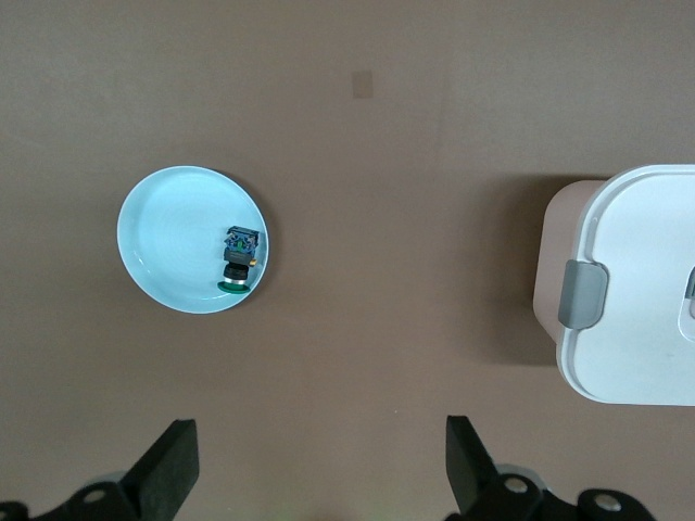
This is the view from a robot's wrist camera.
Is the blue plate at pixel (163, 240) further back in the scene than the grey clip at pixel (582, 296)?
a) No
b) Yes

b

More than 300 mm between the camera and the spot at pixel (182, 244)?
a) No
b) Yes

b

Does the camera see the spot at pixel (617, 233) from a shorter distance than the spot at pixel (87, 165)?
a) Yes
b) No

a

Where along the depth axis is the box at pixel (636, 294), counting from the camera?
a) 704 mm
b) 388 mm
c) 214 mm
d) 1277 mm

b

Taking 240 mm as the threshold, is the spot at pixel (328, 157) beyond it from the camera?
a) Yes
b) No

a

